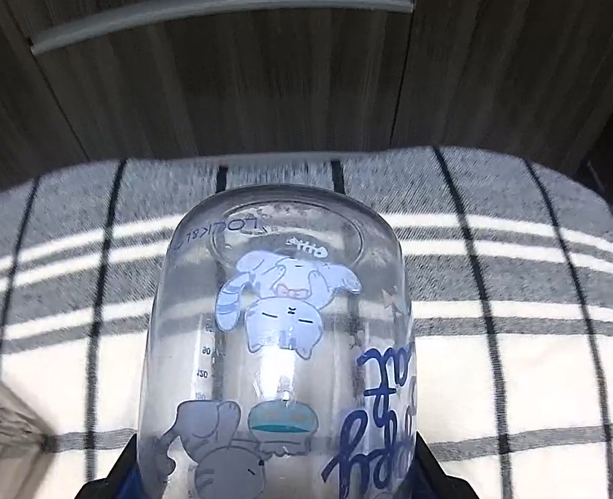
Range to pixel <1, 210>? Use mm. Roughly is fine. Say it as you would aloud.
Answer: two hundred twenty-three millimetres
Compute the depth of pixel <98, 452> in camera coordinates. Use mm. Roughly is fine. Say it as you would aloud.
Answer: one hundred forty-three millimetres
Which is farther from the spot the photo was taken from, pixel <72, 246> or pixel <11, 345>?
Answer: pixel <72, 246>
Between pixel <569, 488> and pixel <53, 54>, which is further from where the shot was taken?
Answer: pixel <53, 54>
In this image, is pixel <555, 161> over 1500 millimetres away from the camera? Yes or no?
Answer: no
